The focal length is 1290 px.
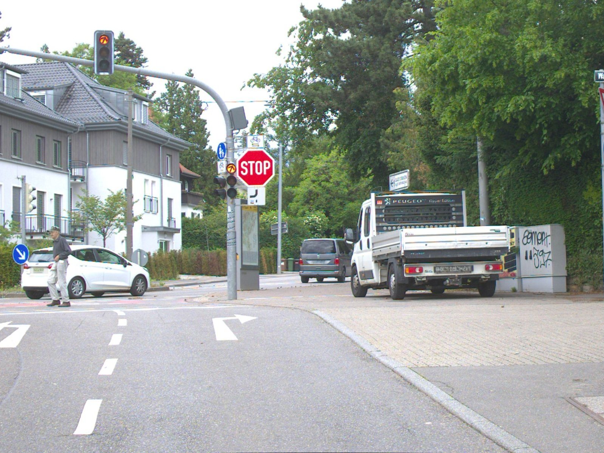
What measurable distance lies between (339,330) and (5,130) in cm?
5264

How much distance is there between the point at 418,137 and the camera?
122 feet

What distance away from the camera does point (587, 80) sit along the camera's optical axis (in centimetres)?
2401

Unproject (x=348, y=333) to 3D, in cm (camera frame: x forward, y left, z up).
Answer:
(1562, -57, -129)

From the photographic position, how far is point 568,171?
87.9ft

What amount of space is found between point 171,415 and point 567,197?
18599 millimetres

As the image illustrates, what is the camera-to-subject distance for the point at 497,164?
2922 cm

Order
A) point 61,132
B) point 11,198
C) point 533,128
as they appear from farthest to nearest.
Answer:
point 61,132
point 11,198
point 533,128

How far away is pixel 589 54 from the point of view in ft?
78.9

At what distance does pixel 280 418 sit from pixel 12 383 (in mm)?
3037

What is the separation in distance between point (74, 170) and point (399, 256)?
50493 mm

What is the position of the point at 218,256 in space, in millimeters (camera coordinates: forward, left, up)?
(78393, 5043, -1798)

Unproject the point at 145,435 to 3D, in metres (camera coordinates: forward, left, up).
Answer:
(8.72, 1.06, -1.39)

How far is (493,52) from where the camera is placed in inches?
970

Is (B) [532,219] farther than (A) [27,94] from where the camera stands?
No

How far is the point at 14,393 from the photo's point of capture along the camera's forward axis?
10514 millimetres

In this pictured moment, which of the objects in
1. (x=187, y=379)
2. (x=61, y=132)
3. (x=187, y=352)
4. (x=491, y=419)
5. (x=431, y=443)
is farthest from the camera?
(x=61, y=132)

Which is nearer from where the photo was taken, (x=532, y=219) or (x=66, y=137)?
(x=532, y=219)

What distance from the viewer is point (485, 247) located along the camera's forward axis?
79.6 ft

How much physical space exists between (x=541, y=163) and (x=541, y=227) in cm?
134

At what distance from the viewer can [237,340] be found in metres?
15.1

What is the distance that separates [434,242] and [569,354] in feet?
37.4

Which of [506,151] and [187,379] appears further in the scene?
[506,151]
